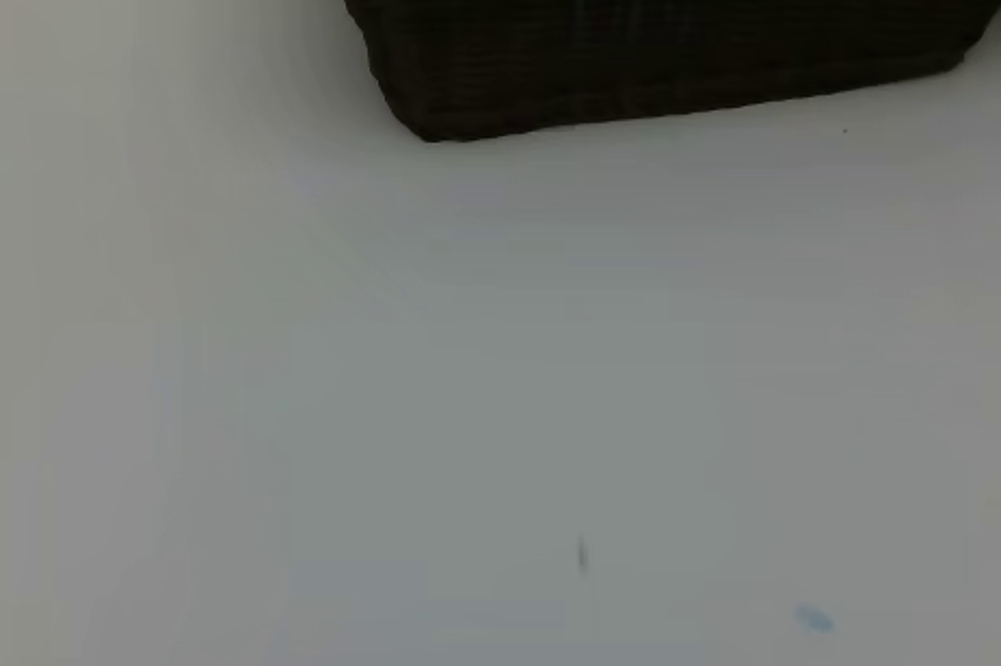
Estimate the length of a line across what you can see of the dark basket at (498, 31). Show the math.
True span ≈ 22.6 cm
Edges: (359, 23), (984, 23)
Apparent span = 984 − 359 = 625 px
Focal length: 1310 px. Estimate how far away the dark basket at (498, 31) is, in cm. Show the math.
Depth = focal length × true span ÷ apparent span = 1310 × 22.6 ÷ 625 = 47.4 cm
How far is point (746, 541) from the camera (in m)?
0.38
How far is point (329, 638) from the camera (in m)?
0.37
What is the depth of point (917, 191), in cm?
46.9
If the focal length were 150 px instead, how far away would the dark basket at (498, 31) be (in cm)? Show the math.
Depth = focal length × true span ÷ apparent span = 150 × 22.6 ÷ 625 = 5.4 cm
